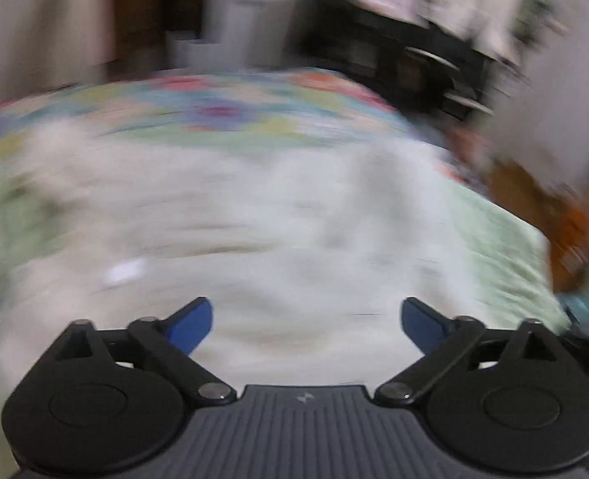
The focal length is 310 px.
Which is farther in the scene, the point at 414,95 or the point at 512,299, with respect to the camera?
the point at 414,95

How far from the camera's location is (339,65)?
1.096 meters

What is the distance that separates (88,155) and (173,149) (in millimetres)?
146

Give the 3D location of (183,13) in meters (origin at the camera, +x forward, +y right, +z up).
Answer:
(0.725, -0.349, 0.697)

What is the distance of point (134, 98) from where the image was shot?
2.037ft

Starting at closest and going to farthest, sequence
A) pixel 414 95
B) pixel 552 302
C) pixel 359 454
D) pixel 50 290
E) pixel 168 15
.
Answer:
1. pixel 359 454
2. pixel 50 290
3. pixel 552 302
4. pixel 168 15
5. pixel 414 95

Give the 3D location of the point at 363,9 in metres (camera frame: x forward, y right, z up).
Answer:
(0.887, 0.246, 0.841)

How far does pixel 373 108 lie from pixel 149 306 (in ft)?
2.886

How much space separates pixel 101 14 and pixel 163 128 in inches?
21.81

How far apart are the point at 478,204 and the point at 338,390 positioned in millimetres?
598

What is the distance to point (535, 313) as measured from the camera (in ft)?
1.317

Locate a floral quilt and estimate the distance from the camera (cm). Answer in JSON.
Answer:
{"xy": [218, 105], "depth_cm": 66.1}

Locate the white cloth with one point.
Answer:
(301, 230)

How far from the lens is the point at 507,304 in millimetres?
418

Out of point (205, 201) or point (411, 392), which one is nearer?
point (411, 392)

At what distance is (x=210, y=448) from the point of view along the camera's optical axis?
0.047m

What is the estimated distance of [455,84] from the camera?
3.770ft

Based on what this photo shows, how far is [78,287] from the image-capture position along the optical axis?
282 mm

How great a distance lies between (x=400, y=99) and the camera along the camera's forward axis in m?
1.205
